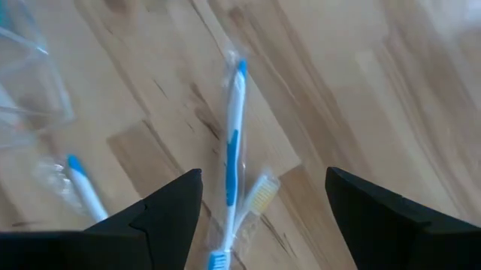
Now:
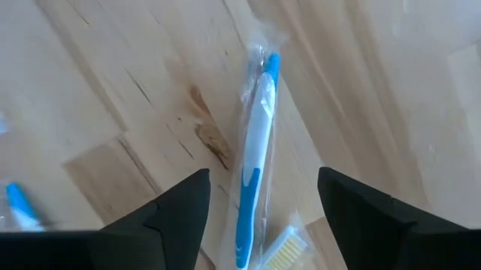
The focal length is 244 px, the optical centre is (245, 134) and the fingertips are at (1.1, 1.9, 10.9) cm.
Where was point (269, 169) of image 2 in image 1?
[244, 133]
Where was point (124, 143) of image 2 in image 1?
[147, 123]
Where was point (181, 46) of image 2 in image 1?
[184, 59]
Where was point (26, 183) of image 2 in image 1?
[81, 156]
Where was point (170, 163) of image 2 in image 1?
[179, 136]
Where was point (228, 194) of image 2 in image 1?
[219, 155]
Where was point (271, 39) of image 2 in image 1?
[239, 51]
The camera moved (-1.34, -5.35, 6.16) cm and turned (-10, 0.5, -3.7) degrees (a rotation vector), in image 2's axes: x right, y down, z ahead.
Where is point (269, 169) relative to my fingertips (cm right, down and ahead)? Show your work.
Same point in image 1: (244, 133)
Lens distortion: small
With the camera's turn undone = (244, 133) rotated by (10, -0.5, 3.7) degrees = (243, 90)
Shift in y = 90 - 169 = -79 px
Pixels from centre = 90 - 134 = -44 px
Depth = (focal length * move down - pixels from centre * move ahead) / shift = (244 * (-5.35) - (-44) * 6.16) / (-79) = (-1305.4 - (-271.04)) / (-79) = -1034.36 / (-79) = 13.1 cm
Right of the camera = (x - centre x) * depth / focal length = (269 - 245) * 13.1 / 244 = 1.3 cm
Down from the camera = (y - centre y) * depth / focal length = (169 - 134) * 13.1 / 244 = 1.9 cm
From the fingertips = (right, down, depth) - fingertips = (1.3, 1.9, 13.1) - (1.1, 1.9, 10.9) = (0.2, 0.0, 2.2) cm
Between the fingers? no
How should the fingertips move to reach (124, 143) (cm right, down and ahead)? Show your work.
Same point in image 1: (147, 123)
Lens distortion: small
With the camera's turn undone = (147, 123) rotated by (10, -0.5, 3.7) degrees = (144, 73)
Shift in y = 73 - 143 = -70 px
Pixels from centre = 73 - 134 = -61 px
Depth = (focal length * move down - pixels from centre * move ahead) / shift = (244 * (-5.35) - (-61) * 6.16) / (-70) = (-1305.4 - (-375.76)) / (-70) = -929.64 / (-70) = 13.3 cm
Right of the camera = (x - centre x) * depth / focal length = (124 - 245) * 13.3 / 244 = -6.6 cm
Down from the camera = (y - centre y) * depth / focal length = (143 - 134) * 13.3 / 244 = 0.5 cm
From the fingertips = (right, down, depth) - fingertips = (-6.6, 0.5, 13.3) - (1.1, 1.9, 10.9) = (-7.7, -1.4, 2.4) cm
Between the fingers? no
